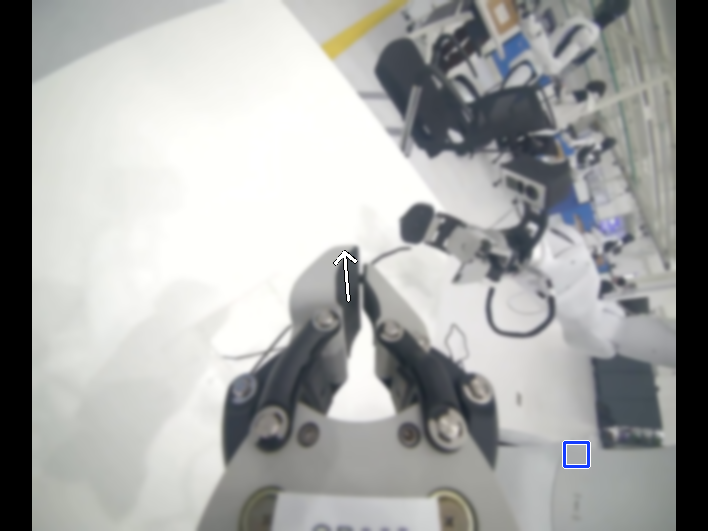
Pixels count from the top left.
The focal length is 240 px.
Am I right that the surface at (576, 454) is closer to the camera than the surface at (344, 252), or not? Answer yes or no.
no
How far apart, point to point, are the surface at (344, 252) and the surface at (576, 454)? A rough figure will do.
Best guess: 595 millimetres.
